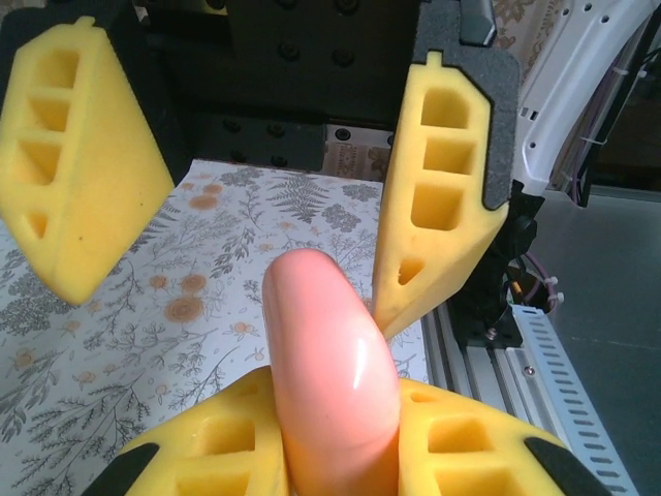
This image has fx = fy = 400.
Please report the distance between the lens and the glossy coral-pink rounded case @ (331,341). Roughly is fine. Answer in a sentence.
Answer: The depth is 0.07 m.
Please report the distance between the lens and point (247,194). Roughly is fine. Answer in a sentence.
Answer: The depth is 0.63 m.
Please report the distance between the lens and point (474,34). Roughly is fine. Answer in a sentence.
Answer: The depth is 0.10 m.
